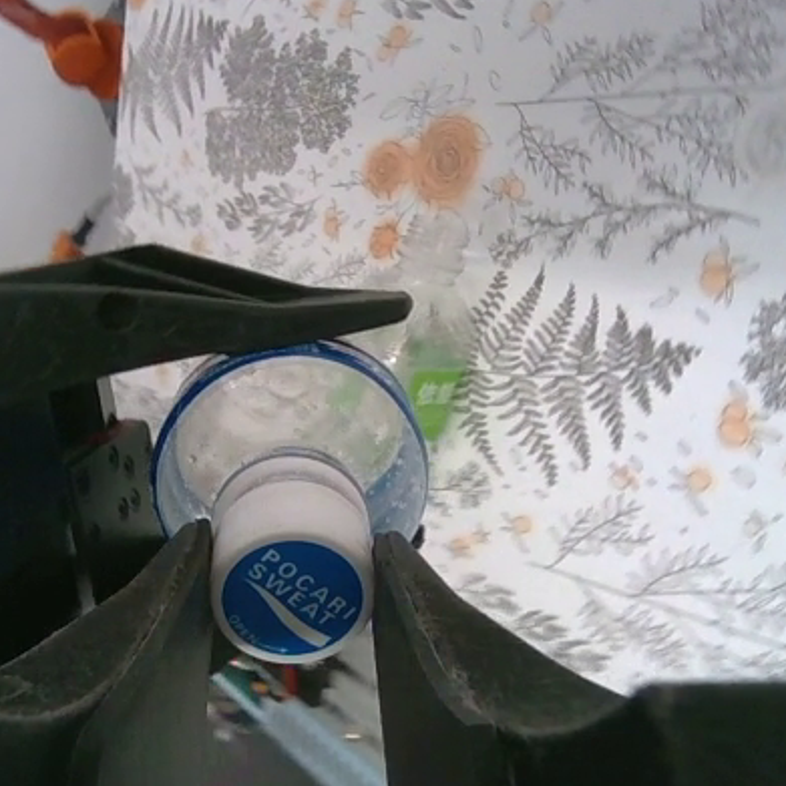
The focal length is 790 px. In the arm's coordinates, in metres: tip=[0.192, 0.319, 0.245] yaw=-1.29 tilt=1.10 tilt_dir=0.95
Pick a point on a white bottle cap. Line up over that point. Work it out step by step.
White bottle cap: pixel (290, 515)
Where the gripper would land: (782, 457)
Gap right in the image ≈ 0.013 m (as if seen from straight overhead; perspective puts the point's pixel left of the landing spot)
Gap up in the image ≈ 0.009 m (as if seen from straight overhead; perspective puts the point's pixel below the landing spot)
Image right, in the arm's axes = (cos(yaw), sin(yaw)) = (cos(-1.29), sin(-1.29)) = (0.277, -0.961)
Image up, in the arm's axes = (-sin(yaw), cos(yaw)) = (0.961, 0.277)
Move = gap right * image right + gap up * image up = 0.013 * (0.277, -0.961) + 0.009 * (0.961, 0.277) = (0.012, -0.010) m
Target = tip + move = (0.192, 0.319) + (0.012, -0.010) = (0.204, 0.309) m
Distance to move = sqrt(0.012^2 + (-0.010)^2) = 0.016 m
Lined up already (within 0.02 m)? 0.016 < 0.02, so yes
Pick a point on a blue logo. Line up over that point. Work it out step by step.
Blue logo: pixel (290, 596)
Where the gripper would land: (782, 457)
Gap right in the image ≈ 0.014 m (as if seen from straight overhead; perspective puts the point's pixel left of the landing spot)
Gap up in the image ≈ -0.004 m
Image right, in the arm's axes = (cos(yaw), sin(yaw)) = (cos(-1.29), sin(-1.29)) = (0.277, -0.961)
Image up, in the arm's axes = (-sin(yaw), cos(yaw)) = (0.961, 0.277)
Move = gap right * image right + gap up * image up = 0.014 * (0.277, -0.961) + (-0.004) * (0.961, 0.277) = (0.000, -0.015) m
Target = tip + move = (0.192, 0.319) + (0.000, -0.015) = (0.192, 0.304) m
Distance to move = sqrt(0.000^2 + (-0.015)^2) = 0.015 m
Lined up already (within 0.02 m)? 0.015 < 0.02, so yes
